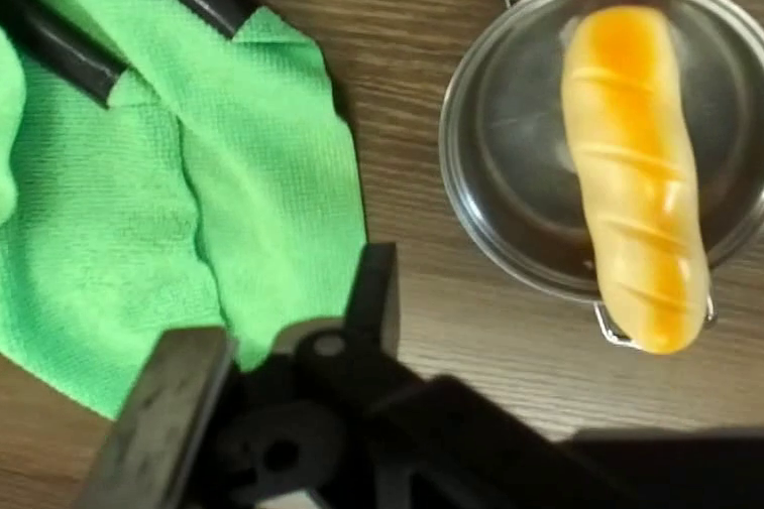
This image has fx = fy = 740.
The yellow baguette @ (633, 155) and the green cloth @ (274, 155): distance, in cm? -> Straight line: 12 centimeters.
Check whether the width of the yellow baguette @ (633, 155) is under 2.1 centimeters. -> no
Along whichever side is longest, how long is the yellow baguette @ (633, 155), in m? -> Roughly 0.10 meters.
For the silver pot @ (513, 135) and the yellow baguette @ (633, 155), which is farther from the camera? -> The silver pot, it's more distant.
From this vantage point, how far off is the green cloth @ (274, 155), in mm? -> Estimated at 250 millimeters.
